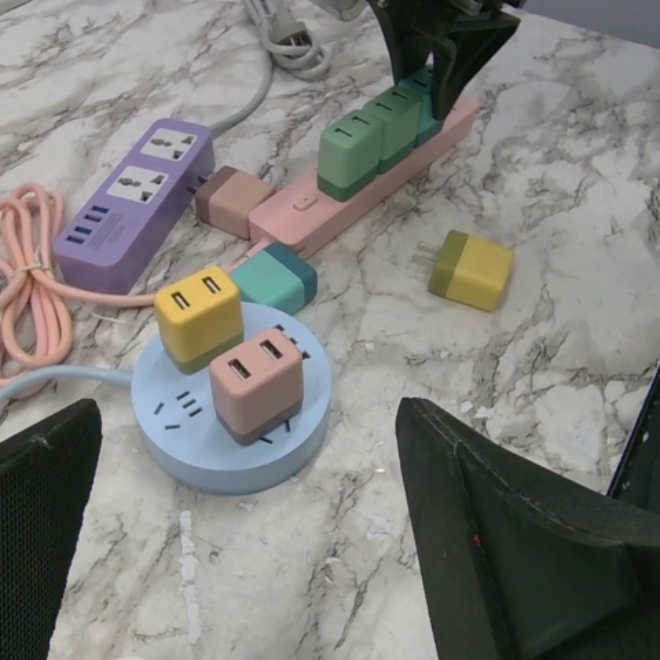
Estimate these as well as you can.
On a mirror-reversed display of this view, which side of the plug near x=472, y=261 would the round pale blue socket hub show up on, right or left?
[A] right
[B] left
A

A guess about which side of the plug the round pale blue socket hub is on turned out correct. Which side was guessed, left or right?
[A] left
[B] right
A

